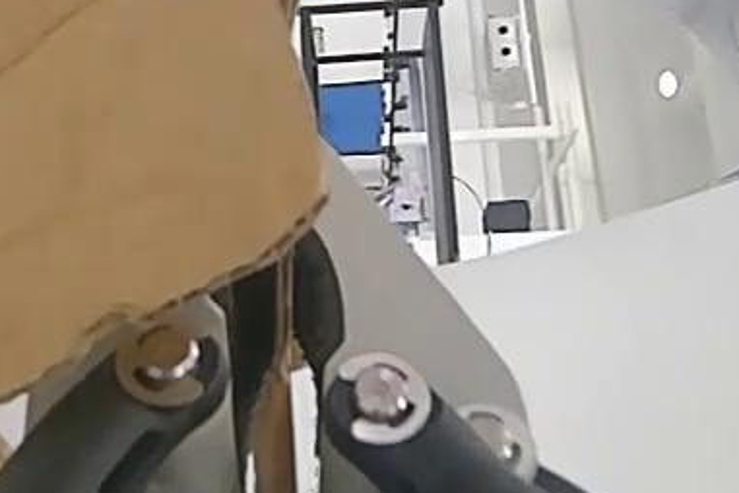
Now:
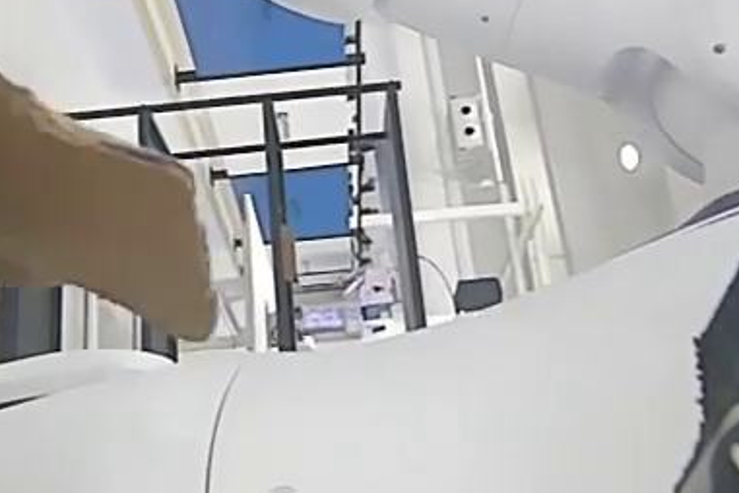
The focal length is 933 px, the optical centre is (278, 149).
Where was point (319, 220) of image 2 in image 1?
[351, 136]
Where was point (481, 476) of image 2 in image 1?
[537, 419]
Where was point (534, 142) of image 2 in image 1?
[571, 65]
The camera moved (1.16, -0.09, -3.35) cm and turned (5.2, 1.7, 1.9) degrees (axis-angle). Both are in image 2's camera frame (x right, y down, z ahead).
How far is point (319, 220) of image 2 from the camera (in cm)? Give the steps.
In image 1: (351, 136)
Lens distortion: small
With the camera's turn undone = (351, 136) rotated by (-5.2, -1.7, -1.9) degrees = (324, 219)
Parallax in x = 324 - 319 = 5 px, too small to triangulate
Depth: about 397.5 cm
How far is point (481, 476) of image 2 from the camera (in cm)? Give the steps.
In image 1: (537, 419)
Lens distortion: small
With the camera's turn undone = (537, 419) rotated by (-5.2, -1.7, -1.9) degrees = (525, 502)
Parallax in x = 525 - 481 = 44 px
Pixels from centre = 525 - 278 = 247 px
Depth = (focal length * move right - pixels from centre * move ahead) / parallax = (933 * 1.16 - 247 * (-3.35)) / 44 = (1082.28 - (-827.45)) / 44 = 1909.73 / 44 = 43.4 cm
